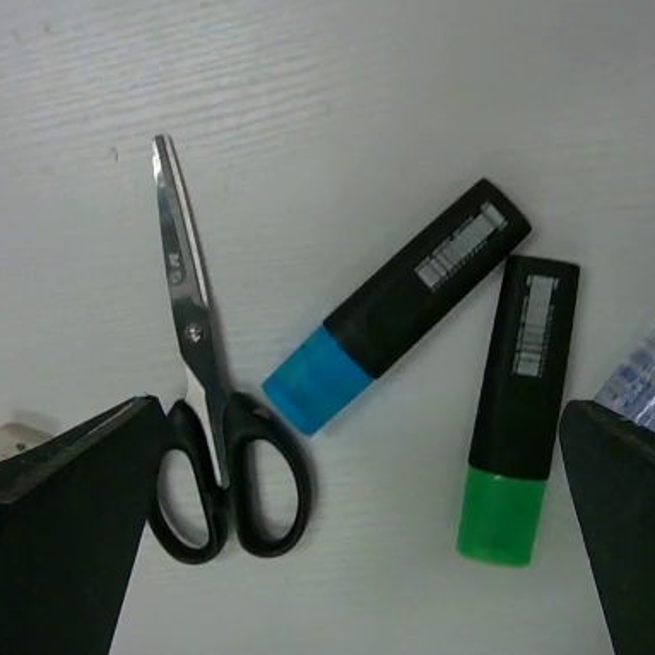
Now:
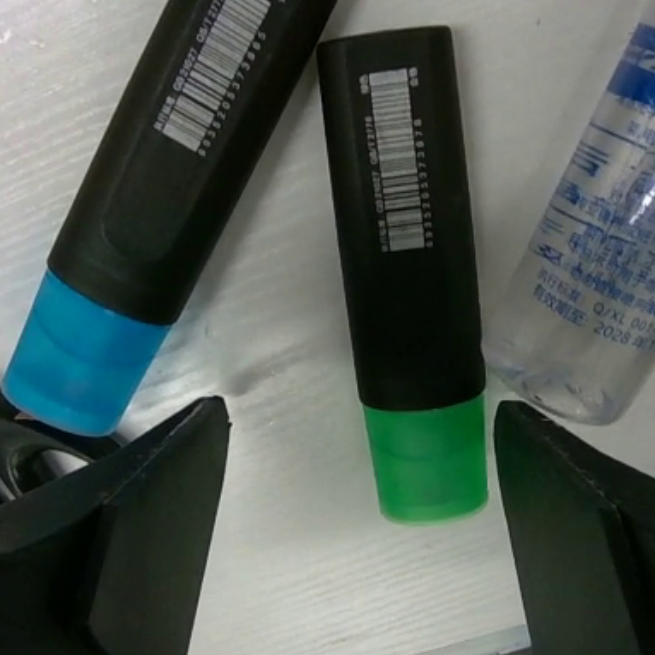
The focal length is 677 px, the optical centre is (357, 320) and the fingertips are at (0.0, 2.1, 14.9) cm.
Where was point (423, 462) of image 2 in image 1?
[495, 516]
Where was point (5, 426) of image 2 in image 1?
[243, 416]
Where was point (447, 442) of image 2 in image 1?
[515, 506]
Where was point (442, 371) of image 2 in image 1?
[527, 455]
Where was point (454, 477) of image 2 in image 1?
[512, 535]
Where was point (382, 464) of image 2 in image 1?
[468, 512]
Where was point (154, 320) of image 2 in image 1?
[369, 374]
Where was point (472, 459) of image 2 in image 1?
[527, 525]
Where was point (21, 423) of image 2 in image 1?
[255, 416]
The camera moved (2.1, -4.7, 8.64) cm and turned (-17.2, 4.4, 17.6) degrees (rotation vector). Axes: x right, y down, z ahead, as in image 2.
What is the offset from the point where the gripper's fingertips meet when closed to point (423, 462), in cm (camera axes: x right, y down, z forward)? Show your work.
In image 1: (495, 516)
Lens distortion: small
Without the rotation = (495, 516) rotated by (17.2, -4.4, -17.6) degrees = (459, 269)
Parallax in y = 269 − 462 = -193 px
Pixels from centre = 269 − 320 = -51 px
Depth = (focal length × move down − pixels from centre × move ahead) / parallax = (677 × (-4.7) − (-51) × 8.64) / (-193) = (-3181.9 − (-440.64)) / (-193) = -2741.26 / (-193) = 14.2 cm
Right of the camera = (x − centre x) × depth / focal length = (423 − 357) × 14.2 / 677 = 1.4 cm
Down from the camera = (y − centre y) × depth / focal length = (462 − 320) × 14.2 / 677 = 3.0 cm
From the fingertips = (right, down, depth) − fingertips = (1.4, 3.0, 14.2) − (0.0, 2.1, 14.9) = (1.4, 0.9, -0.7) cm
Is that point where the fingertips would close? yes
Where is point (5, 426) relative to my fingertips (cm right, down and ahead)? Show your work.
In image 1: (243, 416)
Lens distortion: small
Without the rotation = (243, 416) rotated by (17.2, -4.4, -17.6) degrees = (194, 253)
Parallax in x = 194 − 5 = 189 px
Pixels from centre = 194 − 357 = -163 px
Depth = (focal length × move right − pixels from centre × move ahead) / parallax = (677 × 2.1 − (-163) × 8.64) / 189 = (1421.7 − (-1408.32)) / 189 = 2830.02 / 189 = 15.0 cm
Right of the camera = (x − centre x) × depth / focal length = (5 − 357) × 15.0 / 677 = -7.8 cm
Down from the camera = (y − centre y) × depth / focal length = (426 − 320) × 15.0 / 677 = 2.3 cm
From the fingertips = (right, down, depth) − fingertips = (-7.8, 2.3, 15.0) − (0.0, 2.1, 14.9) = (-7.8, 0.2, 0.1) cm
Is that point where the fingertips would close? no
